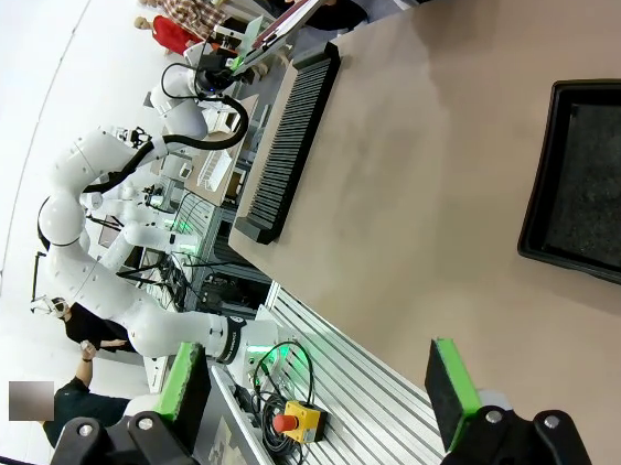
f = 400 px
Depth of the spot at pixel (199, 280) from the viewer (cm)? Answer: 201.0 cm.
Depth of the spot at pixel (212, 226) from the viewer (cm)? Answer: 200.9 cm.
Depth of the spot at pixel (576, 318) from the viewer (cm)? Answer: 30.1 cm.
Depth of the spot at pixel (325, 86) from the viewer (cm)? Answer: 84.8 cm.
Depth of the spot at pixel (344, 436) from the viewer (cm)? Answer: 73.6 cm.
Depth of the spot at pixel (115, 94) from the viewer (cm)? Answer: 433.5 cm.
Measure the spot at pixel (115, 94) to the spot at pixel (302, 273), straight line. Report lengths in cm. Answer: 469.1 cm.
